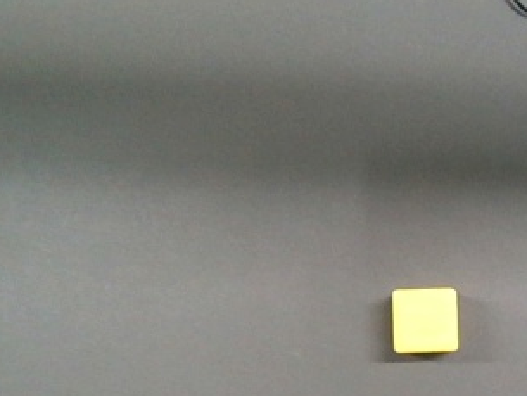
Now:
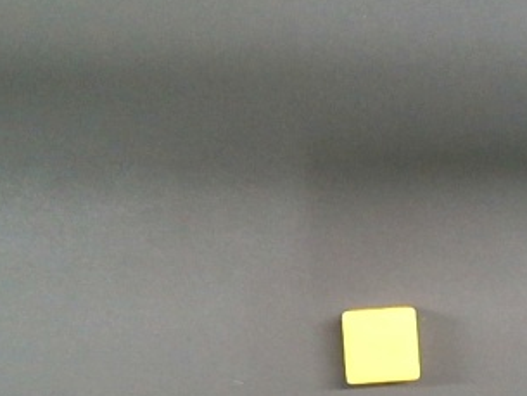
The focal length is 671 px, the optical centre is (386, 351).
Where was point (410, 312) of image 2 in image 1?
[452, 292]
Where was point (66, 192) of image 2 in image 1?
[155, 183]
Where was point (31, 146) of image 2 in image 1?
[128, 143]
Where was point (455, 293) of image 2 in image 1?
[488, 282]
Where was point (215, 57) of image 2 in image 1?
[290, 75]
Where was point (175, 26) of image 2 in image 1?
[258, 48]
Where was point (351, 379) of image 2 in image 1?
[398, 349]
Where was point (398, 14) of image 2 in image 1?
[447, 45]
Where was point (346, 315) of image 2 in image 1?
[396, 293]
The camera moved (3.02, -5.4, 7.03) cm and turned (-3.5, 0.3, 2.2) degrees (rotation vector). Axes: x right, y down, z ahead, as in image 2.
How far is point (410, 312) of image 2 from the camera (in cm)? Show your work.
Same point in image 1: (452, 292)
Lens distortion: small
Corrected for the turn = (452, 292) rotated by (3.5, -0.3, -2.2) degrees = (446, 248)
Shift in y = 248 - 312 = -64 px
Pixels from centre = 248 - 351 = -103 px
Depth = (focal length * move down - pixels from centre * move ahead) / shift = (671 * (-5.4) - (-103) * 7.03) / (-64) = (-3623.4 - (-724.09)) / (-64) = -2899.31 / (-64) = 45.3 cm
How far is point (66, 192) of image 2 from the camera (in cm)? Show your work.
Same point in image 1: (155, 183)
Lens distortion: small
Corrected for the turn = (155, 183) rotated by (3.5, -0.3, -2.2) degrees = (140, 148)
Shift in x = 140 - 66 = 74 px
Pixels from centre = 140 - 386 = -246 px
Depth = (focal length * move right - pixels from centre * move ahead) / shift = (671 * 3.02 - (-246) * 7.03) / 74 = (2026.42 - (-1729.38)) / 74 = 3755.8 / 74 = 50.8 cm
